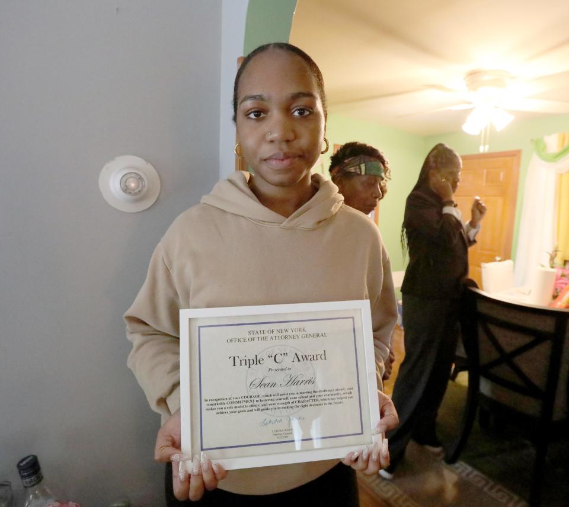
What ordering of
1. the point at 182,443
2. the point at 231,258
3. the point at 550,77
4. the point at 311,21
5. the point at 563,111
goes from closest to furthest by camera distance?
1. the point at 182,443
2. the point at 231,258
3. the point at 311,21
4. the point at 550,77
5. the point at 563,111

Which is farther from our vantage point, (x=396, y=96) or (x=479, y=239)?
(x=479, y=239)

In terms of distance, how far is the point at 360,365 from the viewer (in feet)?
1.83

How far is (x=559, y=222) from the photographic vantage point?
3363 millimetres

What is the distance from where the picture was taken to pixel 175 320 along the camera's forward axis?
650 mm

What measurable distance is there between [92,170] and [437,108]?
10.3ft

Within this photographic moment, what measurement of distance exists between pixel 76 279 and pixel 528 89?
10.5 ft

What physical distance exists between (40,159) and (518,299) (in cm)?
283

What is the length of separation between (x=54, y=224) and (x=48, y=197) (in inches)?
2.4

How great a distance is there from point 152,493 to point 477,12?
2280 mm

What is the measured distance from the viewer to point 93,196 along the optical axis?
0.78m

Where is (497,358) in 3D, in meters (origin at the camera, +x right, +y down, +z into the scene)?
(0.92, 0.46, 1.47)

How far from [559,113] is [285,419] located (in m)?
4.09

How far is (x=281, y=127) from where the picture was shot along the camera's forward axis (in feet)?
1.85

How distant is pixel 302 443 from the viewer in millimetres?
523

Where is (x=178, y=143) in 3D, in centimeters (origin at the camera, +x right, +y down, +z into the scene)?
(-26, -28, 85)

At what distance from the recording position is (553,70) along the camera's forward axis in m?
2.26

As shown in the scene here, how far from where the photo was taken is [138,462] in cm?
92

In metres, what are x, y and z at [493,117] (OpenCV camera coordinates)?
(1.48, -0.96, 2.40)

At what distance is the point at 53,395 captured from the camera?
80cm

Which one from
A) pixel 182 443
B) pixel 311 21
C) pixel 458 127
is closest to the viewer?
pixel 182 443

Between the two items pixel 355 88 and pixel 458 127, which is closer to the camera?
pixel 355 88

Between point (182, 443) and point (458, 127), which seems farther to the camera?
point (458, 127)
